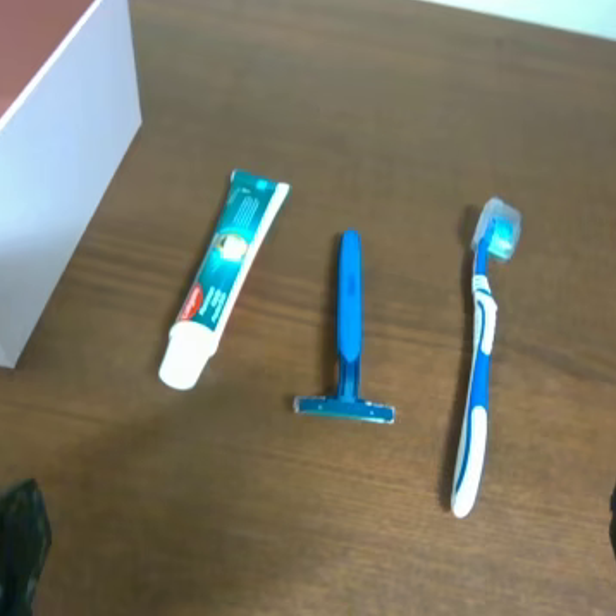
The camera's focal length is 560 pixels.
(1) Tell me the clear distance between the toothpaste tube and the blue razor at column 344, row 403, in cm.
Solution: Roughly 3.9cm.
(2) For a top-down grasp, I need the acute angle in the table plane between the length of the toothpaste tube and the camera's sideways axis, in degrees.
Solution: Roughly 81 degrees.
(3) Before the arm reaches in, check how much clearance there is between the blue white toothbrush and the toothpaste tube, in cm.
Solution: Roughly 10.8cm.
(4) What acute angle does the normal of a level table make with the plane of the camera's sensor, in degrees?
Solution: Roughly 51 degrees.
